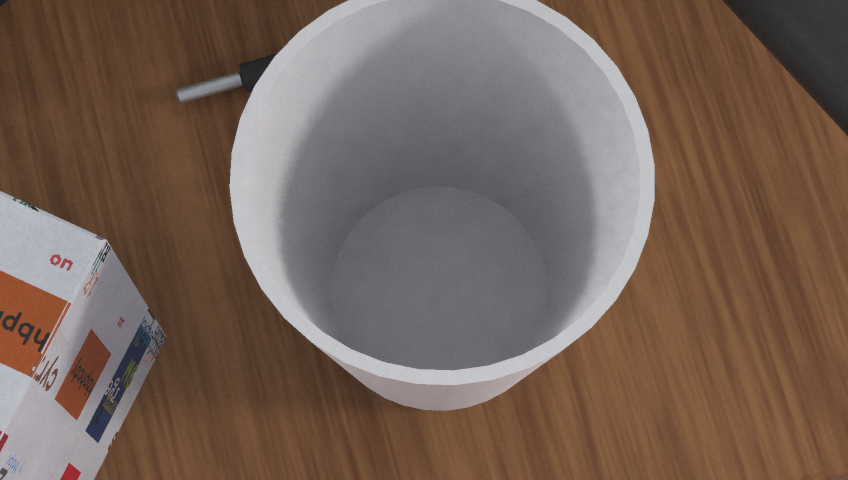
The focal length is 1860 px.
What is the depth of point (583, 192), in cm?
42.6
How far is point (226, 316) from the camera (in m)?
0.475
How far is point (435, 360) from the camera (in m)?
0.468
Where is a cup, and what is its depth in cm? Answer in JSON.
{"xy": [442, 191], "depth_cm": 48.0}
